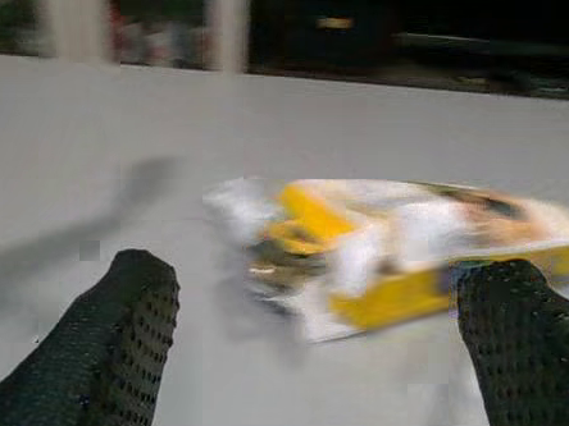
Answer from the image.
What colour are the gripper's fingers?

Black or very dark grey

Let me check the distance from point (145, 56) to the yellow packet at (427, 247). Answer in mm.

1049

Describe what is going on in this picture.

Two textured gripper fingers reach in from the bottom over a pale, plain surface. A blurry package lies near the right finger, and a shadow falls on the surface to the left. The background at the top is mostly dark.

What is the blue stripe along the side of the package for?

The stripe along its side is yellow, not blue; its purpose isn't clear.

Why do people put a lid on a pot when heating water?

A lid traps heat and steam, so the water boils faster.

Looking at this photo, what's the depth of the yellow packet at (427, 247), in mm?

268

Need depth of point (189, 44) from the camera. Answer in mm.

1156

